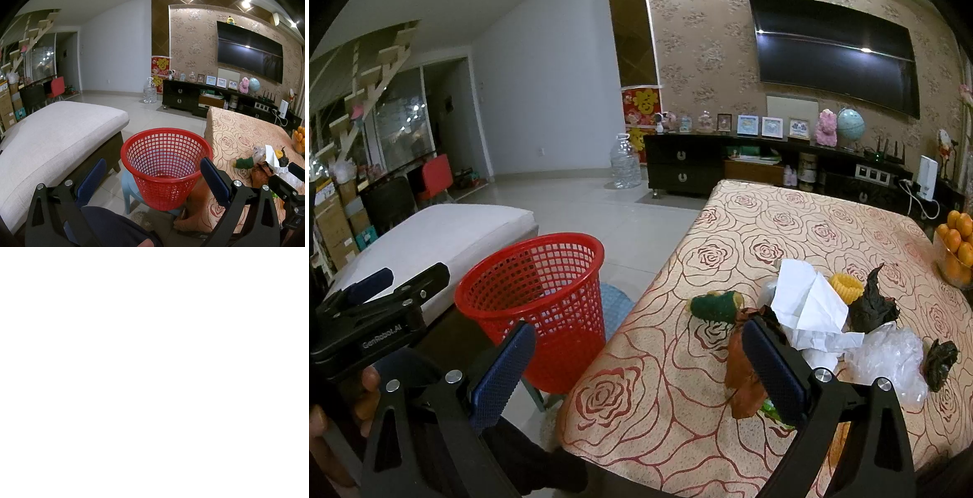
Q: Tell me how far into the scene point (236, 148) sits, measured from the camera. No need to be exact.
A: Looks like 0.3 meters.
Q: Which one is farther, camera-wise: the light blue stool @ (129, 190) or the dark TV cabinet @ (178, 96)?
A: Probably the dark TV cabinet.
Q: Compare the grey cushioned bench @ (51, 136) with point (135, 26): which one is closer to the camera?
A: The grey cushioned bench @ (51, 136) is nearer the lens.
